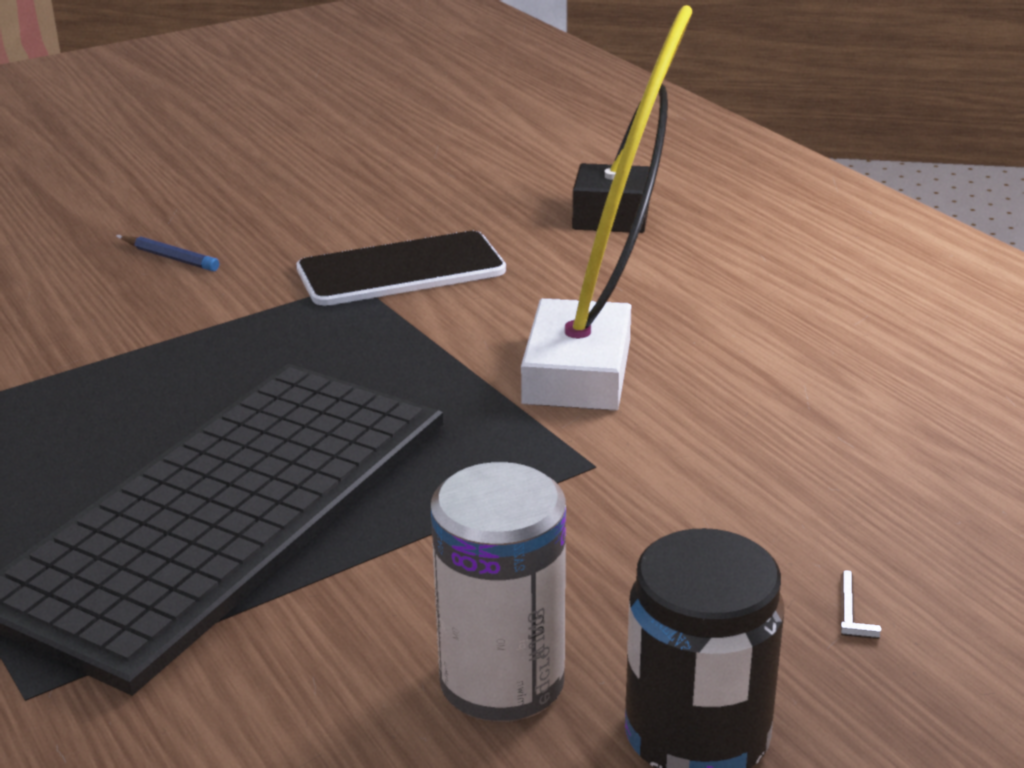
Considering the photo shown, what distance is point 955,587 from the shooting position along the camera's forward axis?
0.86 m

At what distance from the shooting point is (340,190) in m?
1.35

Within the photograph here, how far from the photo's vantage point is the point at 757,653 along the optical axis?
0.69m

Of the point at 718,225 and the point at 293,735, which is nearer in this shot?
the point at 293,735

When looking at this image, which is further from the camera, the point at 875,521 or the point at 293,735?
the point at 875,521

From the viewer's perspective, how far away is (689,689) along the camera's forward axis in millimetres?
698

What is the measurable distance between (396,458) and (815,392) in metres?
0.30

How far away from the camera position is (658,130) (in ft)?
3.64

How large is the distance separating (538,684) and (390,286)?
1.573 feet

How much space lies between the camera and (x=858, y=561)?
2.886 ft

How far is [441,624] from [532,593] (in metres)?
0.06

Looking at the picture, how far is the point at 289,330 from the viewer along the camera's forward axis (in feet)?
3.69

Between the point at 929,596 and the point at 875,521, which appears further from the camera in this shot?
the point at 875,521

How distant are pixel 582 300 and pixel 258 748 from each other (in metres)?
0.40

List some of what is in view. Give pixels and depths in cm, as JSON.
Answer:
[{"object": "jar", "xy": [703, 650], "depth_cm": 68.5}, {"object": "phone", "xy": [399, 267], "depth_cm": 119.4}]

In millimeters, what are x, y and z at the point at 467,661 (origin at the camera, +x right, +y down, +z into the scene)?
(-22, 139, 749)

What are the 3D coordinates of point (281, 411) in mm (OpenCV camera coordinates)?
(-153, 18, 995)

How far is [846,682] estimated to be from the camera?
792mm
